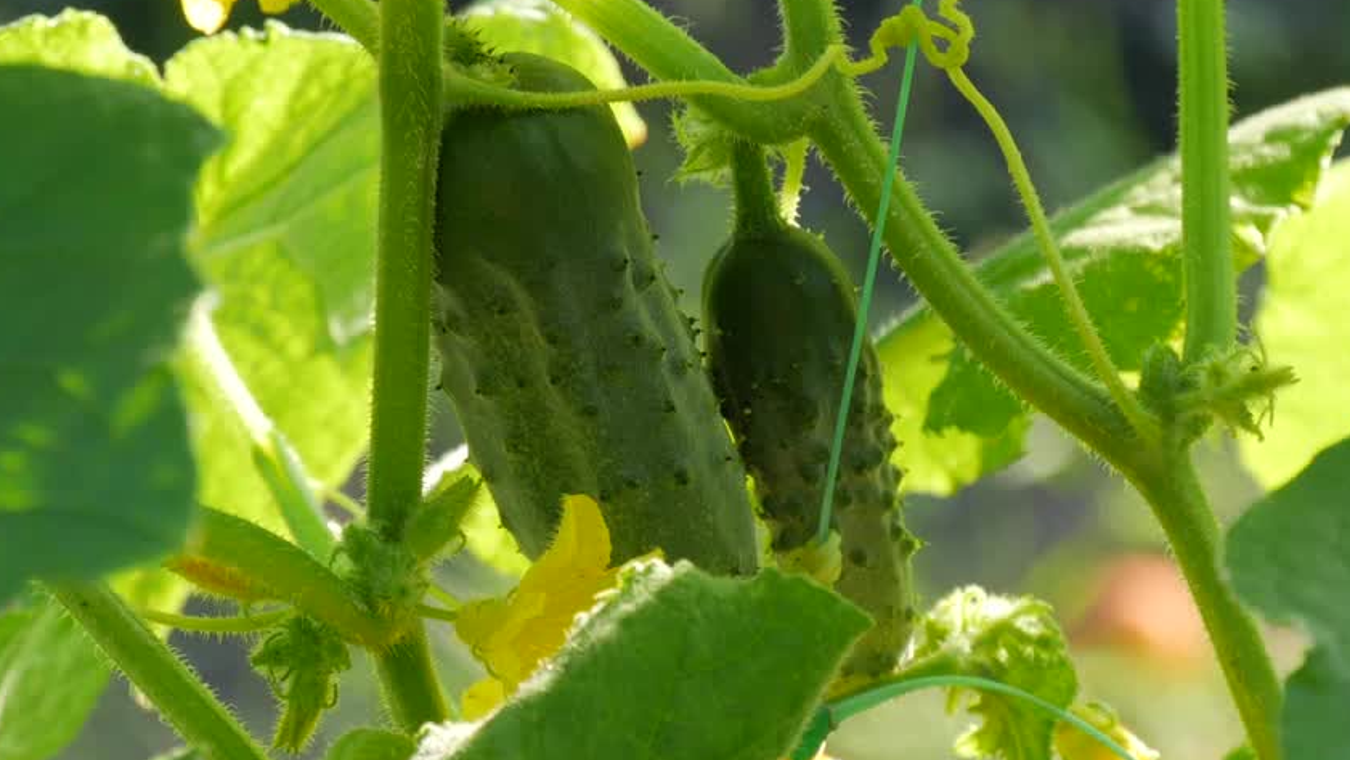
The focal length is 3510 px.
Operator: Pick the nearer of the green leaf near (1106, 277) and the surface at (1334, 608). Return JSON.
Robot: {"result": "surface at (1334, 608)"}
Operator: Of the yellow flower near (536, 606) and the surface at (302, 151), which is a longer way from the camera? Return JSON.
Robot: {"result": "surface at (302, 151)"}
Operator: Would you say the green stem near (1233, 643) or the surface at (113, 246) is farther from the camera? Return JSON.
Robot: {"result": "green stem near (1233, 643)"}
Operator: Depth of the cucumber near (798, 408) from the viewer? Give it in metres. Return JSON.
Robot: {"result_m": 0.560}
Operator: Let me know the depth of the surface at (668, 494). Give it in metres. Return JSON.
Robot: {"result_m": 0.537}
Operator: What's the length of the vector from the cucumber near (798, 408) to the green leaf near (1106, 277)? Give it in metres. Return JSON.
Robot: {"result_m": 0.081}
